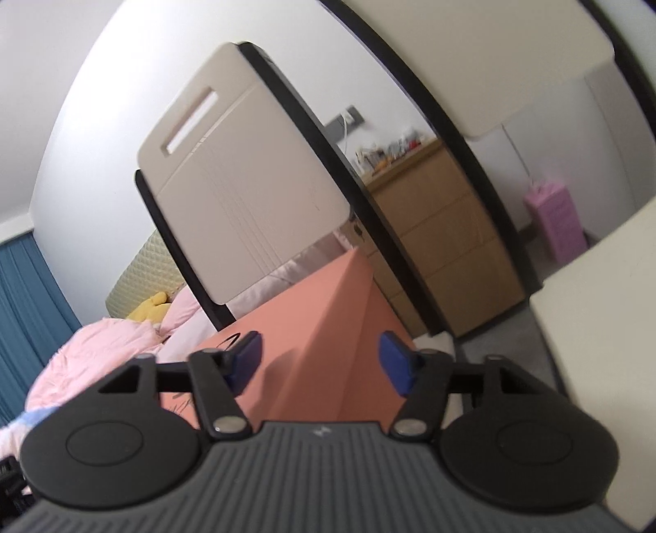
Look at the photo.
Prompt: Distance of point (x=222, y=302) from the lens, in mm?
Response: 494 mm

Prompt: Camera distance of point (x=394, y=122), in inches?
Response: 42.7 in

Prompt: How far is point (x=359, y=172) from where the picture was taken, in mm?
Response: 1150 mm

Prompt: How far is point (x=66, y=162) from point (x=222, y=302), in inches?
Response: 92.0 in

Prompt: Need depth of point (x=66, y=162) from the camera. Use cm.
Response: 168.2 cm

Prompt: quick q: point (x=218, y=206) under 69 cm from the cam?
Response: yes

